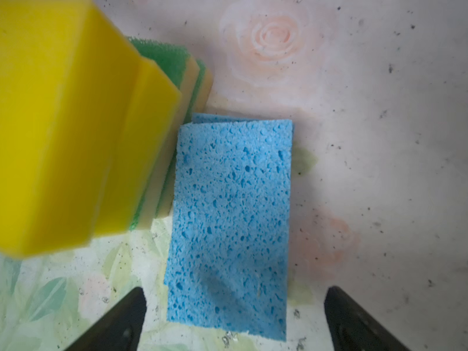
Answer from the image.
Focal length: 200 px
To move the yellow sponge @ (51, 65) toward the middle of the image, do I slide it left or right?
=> right
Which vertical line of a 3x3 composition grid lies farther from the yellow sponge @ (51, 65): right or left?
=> right
